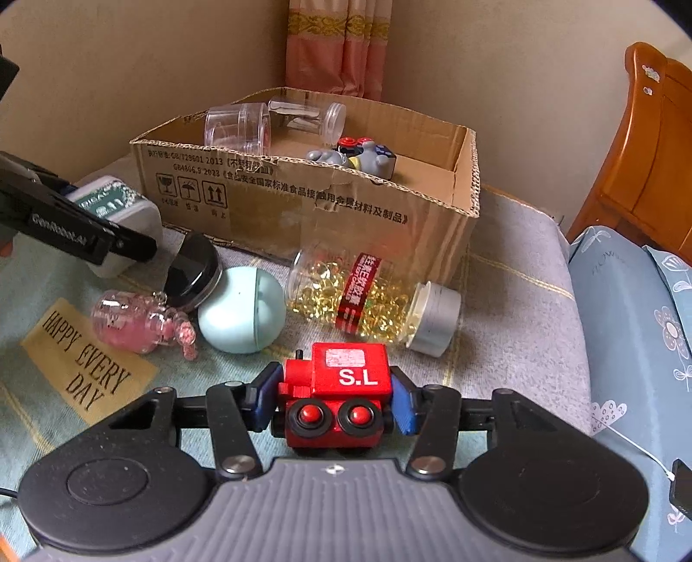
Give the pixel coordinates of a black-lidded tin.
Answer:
(195,268)

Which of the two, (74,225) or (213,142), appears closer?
(74,225)

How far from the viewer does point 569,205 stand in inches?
32.66

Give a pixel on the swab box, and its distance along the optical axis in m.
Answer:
(113, 203), 0.177 m

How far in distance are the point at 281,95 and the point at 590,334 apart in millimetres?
725

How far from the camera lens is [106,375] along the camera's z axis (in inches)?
5.84

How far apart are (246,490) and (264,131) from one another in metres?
0.219

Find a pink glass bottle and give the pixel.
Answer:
(134, 320)

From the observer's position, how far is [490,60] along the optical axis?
0.662m

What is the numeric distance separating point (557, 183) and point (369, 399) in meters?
1.067

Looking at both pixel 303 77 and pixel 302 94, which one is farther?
pixel 303 77

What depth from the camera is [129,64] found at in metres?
0.306

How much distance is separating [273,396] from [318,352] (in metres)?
0.026

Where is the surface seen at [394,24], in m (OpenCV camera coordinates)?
(0.178, -0.815, 0.693)

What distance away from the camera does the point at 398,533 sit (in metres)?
0.040

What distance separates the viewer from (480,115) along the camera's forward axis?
2.602 ft

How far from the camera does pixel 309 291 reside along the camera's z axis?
180 mm

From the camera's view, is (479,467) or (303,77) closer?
(479,467)

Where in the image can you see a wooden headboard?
(649,151)

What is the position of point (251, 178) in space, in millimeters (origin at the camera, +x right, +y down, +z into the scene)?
(-51, -71, 182)

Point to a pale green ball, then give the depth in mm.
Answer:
(242, 311), 166 mm

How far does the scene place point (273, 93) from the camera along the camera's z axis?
0.341 meters

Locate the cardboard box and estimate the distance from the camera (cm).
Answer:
(303, 195), 17.8 cm
